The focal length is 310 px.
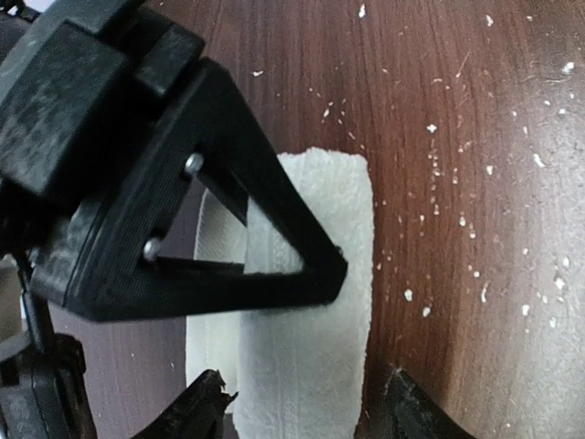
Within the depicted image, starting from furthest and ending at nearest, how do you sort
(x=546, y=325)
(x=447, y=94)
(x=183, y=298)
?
(x=447, y=94) > (x=546, y=325) > (x=183, y=298)

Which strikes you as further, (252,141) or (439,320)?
(439,320)

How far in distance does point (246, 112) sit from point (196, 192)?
11.8 centimetres

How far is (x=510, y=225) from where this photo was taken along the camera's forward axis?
98 millimetres

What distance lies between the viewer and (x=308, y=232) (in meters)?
0.095

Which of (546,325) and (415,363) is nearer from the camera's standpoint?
(546,325)

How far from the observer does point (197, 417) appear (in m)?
0.067

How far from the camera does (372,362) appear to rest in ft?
0.399

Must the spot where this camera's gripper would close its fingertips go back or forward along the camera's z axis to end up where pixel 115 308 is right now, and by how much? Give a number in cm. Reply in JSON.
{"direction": "back", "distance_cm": 3.7}

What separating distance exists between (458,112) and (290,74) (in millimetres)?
88

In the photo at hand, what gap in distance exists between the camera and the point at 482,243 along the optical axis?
0.103m

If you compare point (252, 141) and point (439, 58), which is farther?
point (439, 58)

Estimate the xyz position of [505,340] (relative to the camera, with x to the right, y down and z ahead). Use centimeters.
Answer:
(7.9, 4.3, 9.5)

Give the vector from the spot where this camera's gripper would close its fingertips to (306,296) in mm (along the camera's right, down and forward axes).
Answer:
(1, -31, 7)

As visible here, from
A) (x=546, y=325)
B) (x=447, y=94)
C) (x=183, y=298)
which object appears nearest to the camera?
(x=183, y=298)

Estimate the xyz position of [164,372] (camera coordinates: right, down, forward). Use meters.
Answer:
(-0.098, 0.104, 0.192)

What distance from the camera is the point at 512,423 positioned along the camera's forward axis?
8.9cm

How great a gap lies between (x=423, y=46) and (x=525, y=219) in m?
0.086

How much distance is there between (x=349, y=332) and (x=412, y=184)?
0.217ft

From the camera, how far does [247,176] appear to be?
0.076 metres

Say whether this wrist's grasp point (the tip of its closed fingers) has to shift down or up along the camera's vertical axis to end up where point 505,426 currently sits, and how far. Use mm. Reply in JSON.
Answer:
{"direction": "down", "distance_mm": 29}

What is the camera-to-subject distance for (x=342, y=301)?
0.123 meters

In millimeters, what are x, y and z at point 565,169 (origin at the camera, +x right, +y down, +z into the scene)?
(101, -23, 86)

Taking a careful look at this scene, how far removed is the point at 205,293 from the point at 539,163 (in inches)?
4.85

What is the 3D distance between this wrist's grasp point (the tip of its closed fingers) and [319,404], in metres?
0.039

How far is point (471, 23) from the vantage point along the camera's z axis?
10.3cm

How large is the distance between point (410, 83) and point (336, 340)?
0.376ft
